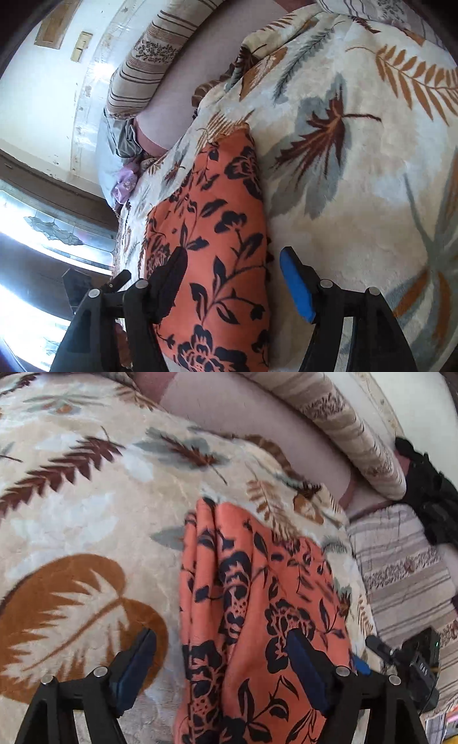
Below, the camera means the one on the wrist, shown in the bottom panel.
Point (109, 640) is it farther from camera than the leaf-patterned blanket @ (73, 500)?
no
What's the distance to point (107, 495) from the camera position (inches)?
6.4 in or so.
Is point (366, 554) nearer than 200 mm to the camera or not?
no
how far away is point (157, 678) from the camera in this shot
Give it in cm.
11.7 cm, roughly.
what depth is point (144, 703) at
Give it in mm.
Point (144, 703) sits about 100 mm away.
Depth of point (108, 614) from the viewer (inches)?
Roughly 4.7 in.
